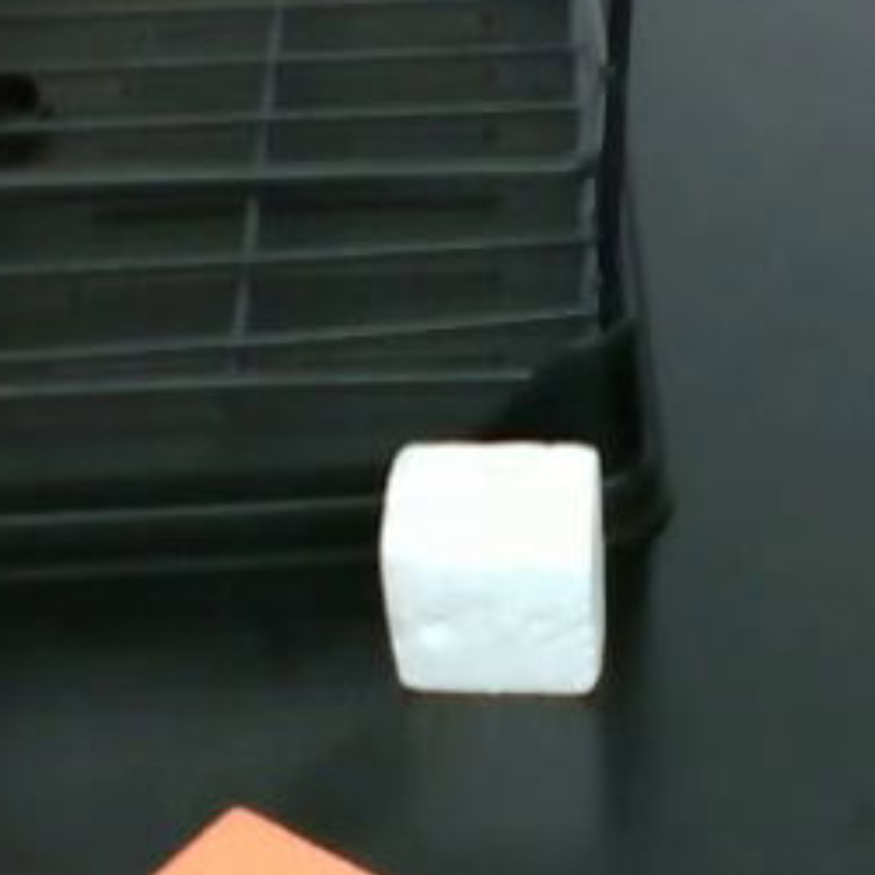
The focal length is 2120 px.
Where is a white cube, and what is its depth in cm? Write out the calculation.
Location: (495, 568)
Endpoints: (491, 442), (491, 694)
Span in the image = 694 − 442 = 252 px
Physical span ≈ 4.4 cm
Distance from the camera = focal length × physical span ÷ span in the image = 2120 × 4.4 ÷ 252 = 37.0 cm
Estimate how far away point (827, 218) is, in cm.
48.7
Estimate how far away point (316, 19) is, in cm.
55.6
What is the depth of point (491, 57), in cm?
51.4
